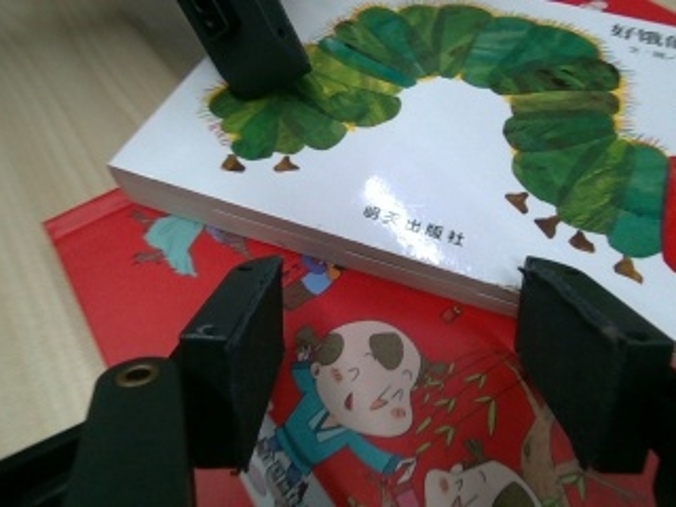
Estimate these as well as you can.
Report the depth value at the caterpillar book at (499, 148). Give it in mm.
126 millimetres
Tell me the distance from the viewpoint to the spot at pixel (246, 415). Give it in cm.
7.0 centimetres
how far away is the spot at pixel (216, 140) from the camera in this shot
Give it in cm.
12.9 centimetres
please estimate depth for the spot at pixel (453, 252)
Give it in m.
0.108 metres
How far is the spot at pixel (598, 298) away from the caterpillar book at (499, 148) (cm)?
6.5 centimetres
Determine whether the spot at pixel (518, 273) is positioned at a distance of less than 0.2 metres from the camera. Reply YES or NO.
YES
